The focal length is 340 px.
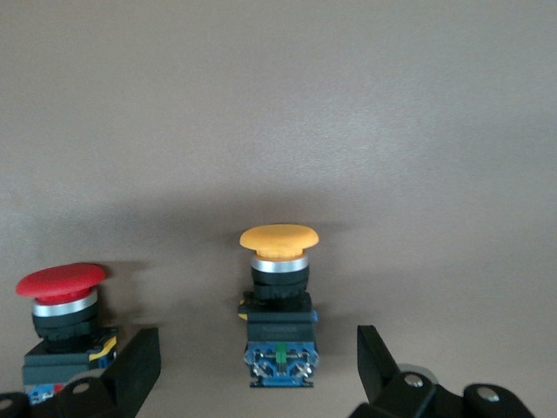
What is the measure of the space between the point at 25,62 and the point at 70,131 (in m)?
0.043

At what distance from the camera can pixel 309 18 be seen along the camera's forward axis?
0.177 metres

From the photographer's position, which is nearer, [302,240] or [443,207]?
[302,240]

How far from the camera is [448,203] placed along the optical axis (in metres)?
0.185

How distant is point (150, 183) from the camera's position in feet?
0.611

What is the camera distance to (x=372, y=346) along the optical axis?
129 millimetres

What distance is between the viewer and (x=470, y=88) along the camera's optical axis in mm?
179

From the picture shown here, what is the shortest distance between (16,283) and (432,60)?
10.39 inches

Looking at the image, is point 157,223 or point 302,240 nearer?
point 302,240

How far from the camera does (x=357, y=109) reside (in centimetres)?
18.1

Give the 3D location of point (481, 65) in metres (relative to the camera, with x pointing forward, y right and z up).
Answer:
(0.178, 0.108, 0.077)

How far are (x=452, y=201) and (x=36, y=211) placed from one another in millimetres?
233

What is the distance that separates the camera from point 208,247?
0.189 metres

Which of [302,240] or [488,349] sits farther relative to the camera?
[488,349]

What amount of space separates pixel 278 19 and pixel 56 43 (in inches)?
4.73

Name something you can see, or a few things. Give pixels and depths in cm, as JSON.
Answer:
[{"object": "yellow button", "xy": [278, 300], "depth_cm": 16.8}]

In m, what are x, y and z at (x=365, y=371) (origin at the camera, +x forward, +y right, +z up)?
(0.133, 0.034, -0.064)

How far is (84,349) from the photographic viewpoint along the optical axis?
0.560 feet
